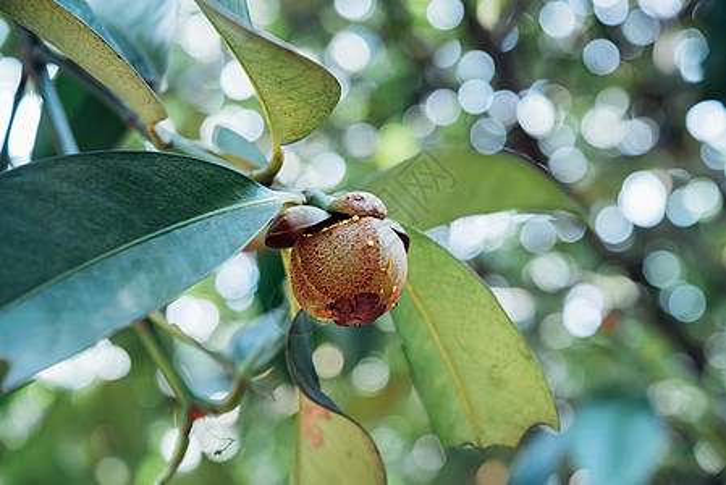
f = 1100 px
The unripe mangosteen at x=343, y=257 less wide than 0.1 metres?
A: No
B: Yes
B
